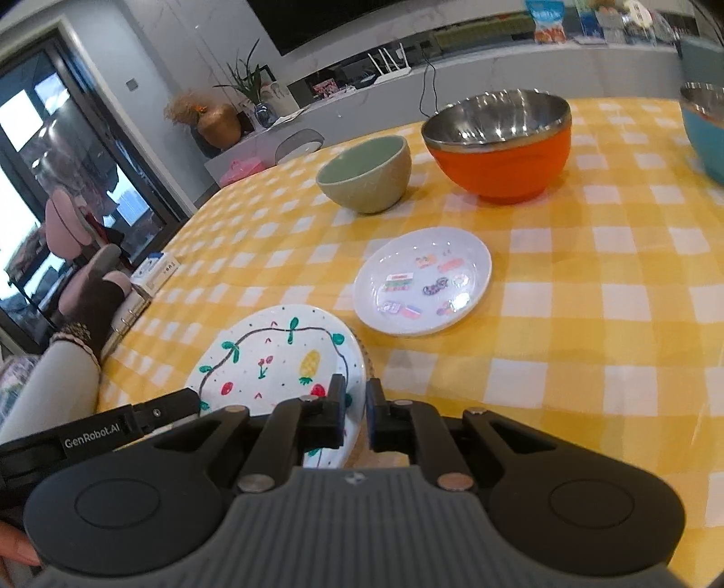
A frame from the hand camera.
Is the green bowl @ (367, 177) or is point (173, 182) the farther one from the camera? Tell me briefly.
Point (173, 182), I'd say.
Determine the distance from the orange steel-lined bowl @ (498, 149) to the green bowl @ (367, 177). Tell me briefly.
Close to 11.9 centimeters.
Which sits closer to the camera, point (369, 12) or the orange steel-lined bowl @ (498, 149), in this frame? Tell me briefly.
The orange steel-lined bowl @ (498, 149), I think.
